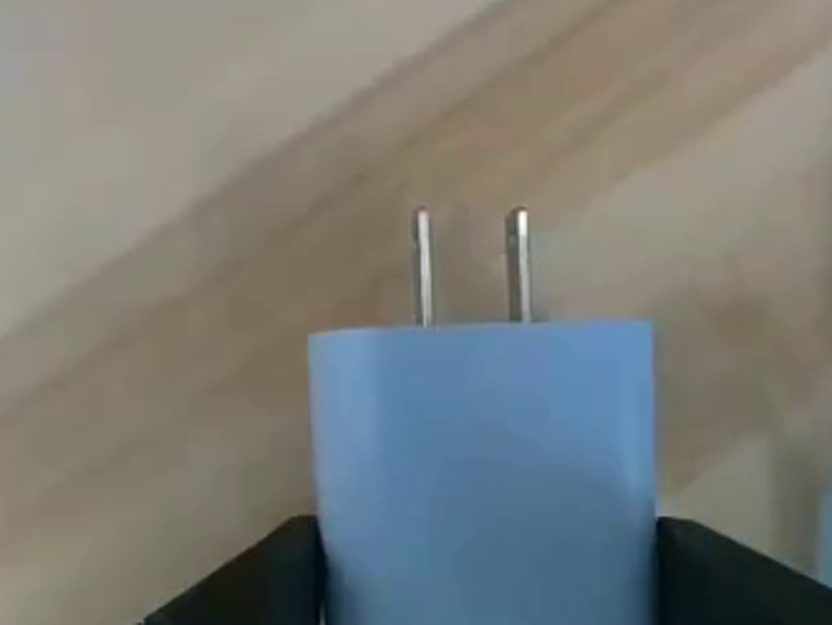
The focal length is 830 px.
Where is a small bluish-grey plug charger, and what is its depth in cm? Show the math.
Location: (477, 487)
Opposite edges: (313, 459), (656, 449)
Size in the image = sqrt((656 - 313)^2 + (459 - 449)^2) = 343 px
True size: about 4.1 cm
Distance from the camera = focal length * true size / size in the image = 830 * 4.1 / 343 = 9.9 cm
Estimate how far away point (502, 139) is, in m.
0.118
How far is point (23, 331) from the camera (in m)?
0.114
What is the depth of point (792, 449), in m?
0.121
